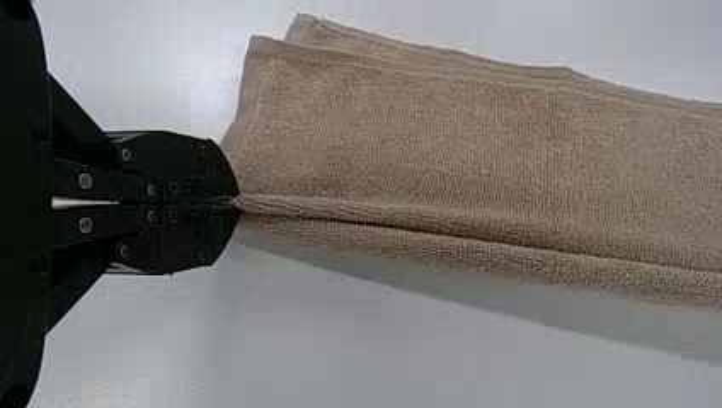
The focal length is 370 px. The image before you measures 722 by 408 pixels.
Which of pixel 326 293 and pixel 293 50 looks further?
pixel 293 50

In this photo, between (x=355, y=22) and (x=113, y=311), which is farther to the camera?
(x=355, y=22)

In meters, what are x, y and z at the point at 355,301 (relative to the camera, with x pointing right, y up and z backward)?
(-0.003, -0.053, -0.196)

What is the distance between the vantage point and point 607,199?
8.84 inches

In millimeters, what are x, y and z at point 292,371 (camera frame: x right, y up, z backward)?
(-34, -83, -180)

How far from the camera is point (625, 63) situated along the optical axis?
28.0cm

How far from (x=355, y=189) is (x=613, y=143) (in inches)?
6.92

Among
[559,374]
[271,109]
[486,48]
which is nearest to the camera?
[559,374]

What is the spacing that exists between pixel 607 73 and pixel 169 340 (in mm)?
342

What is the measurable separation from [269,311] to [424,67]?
0.198m

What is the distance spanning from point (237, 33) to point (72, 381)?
0.793 ft

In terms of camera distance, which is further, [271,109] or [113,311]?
[271,109]

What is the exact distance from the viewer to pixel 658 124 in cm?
25.1

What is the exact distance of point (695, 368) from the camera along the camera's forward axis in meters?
0.193

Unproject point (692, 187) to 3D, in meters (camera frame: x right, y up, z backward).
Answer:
(0.211, 0.009, -0.232)

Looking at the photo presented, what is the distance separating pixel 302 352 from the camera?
0.184 meters

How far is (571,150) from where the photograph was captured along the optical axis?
239 mm

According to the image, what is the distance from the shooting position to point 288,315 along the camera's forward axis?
192mm

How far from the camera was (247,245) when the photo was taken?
21.3 cm

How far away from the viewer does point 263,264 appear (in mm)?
207

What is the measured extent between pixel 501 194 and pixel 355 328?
0.117m

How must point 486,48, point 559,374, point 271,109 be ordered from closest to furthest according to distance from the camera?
point 559,374 < point 271,109 < point 486,48

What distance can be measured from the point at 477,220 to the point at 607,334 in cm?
9.0
